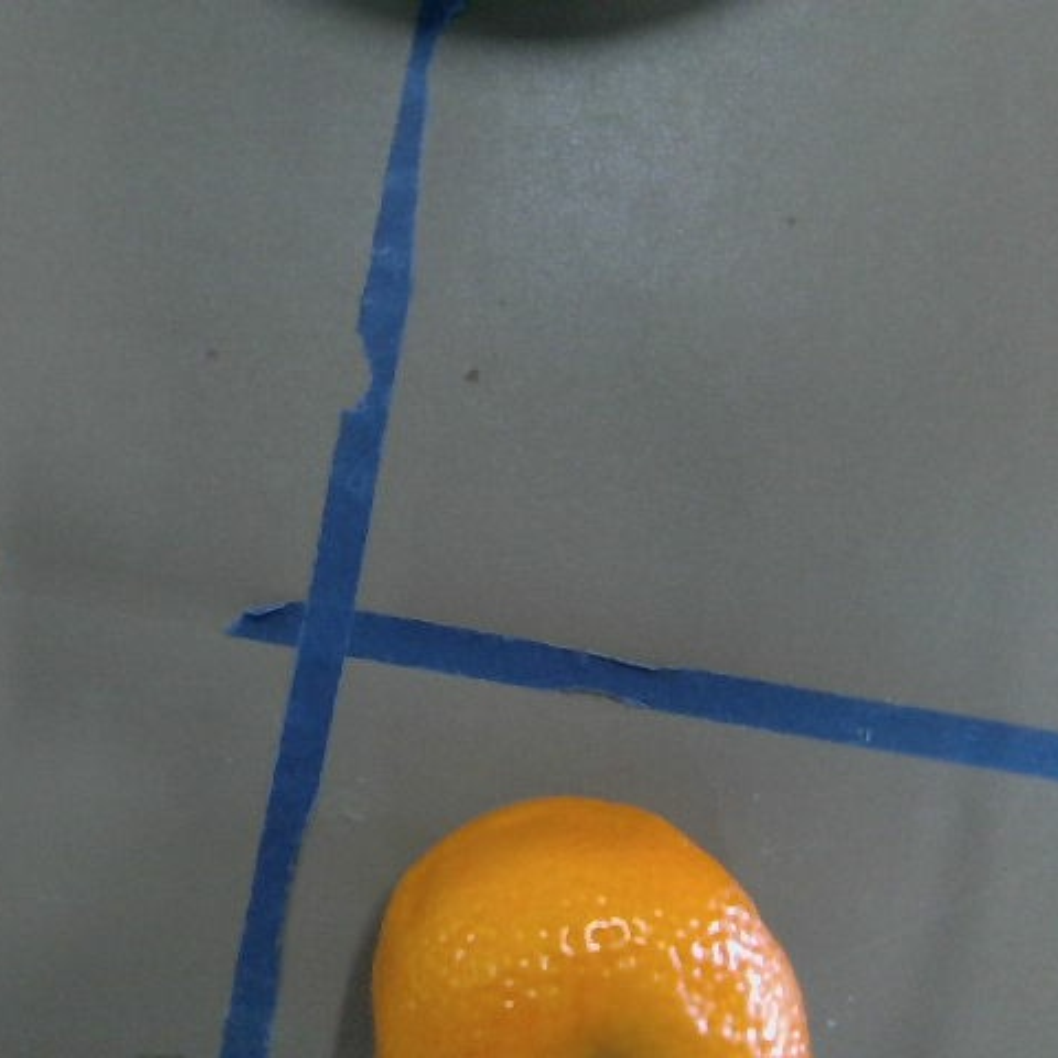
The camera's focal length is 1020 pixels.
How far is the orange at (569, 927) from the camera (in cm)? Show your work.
Actual size ≈ 6.6 cm
Endpoints: (382, 927), (765, 927)
Size in pixels = 765 - 382 = 383 px
Distance from the camera = focal length × actual size / size in pixels = 1020 × 6.6 / 383 = 17.6 cm
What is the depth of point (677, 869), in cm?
17.5
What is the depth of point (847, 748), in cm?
21.2
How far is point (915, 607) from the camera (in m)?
0.213
